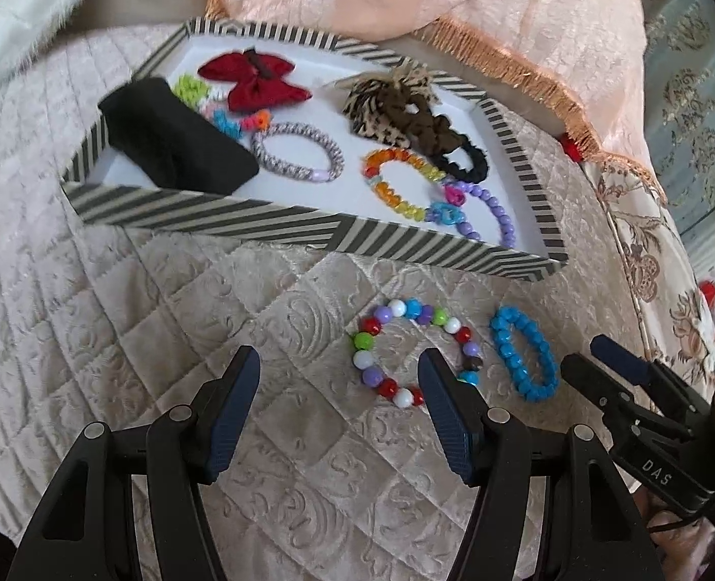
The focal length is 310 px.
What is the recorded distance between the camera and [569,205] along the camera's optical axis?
328 millimetres

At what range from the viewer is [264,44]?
8.87 inches

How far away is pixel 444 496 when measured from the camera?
135 mm

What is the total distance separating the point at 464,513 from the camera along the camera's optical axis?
0.133 m

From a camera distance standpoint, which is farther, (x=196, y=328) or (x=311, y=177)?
(x=311, y=177)

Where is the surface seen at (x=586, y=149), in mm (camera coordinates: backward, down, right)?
(-463, -277, 473)

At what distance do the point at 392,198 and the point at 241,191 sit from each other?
9.6 cm

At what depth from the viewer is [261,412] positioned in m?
0.127

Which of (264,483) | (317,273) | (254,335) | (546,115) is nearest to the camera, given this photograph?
(264,483)

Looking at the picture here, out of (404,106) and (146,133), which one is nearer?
(146,133)

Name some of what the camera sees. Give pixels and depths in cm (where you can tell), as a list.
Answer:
- blue bead bracelet (524,359)
- striped tray (220,216): 13.5 cm
- multicolour bead bracelet (413,353)
- orange bead bracelet (403,181)

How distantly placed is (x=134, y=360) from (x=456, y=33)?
47.5cm

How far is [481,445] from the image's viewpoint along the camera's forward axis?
70 millimetres

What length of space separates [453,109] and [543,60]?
214 millimetres

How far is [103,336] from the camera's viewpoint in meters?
0.110

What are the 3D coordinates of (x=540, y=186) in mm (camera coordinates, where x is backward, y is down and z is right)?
(-234, -90, 165)

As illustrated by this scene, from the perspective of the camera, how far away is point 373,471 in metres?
0.131

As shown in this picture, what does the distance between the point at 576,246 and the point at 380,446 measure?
0.312 m
